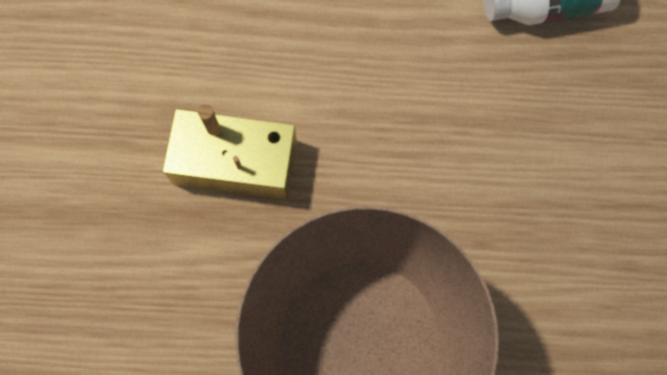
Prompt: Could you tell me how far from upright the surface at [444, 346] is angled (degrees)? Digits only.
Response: 29

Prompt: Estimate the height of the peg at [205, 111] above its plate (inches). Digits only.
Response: 1.4

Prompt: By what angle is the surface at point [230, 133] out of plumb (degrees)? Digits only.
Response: 90

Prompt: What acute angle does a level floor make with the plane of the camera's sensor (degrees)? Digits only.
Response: 15

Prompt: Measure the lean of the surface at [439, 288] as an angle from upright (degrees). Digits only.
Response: 22

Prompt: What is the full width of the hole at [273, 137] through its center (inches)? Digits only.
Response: 0.4

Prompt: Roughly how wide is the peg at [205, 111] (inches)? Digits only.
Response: 0.4

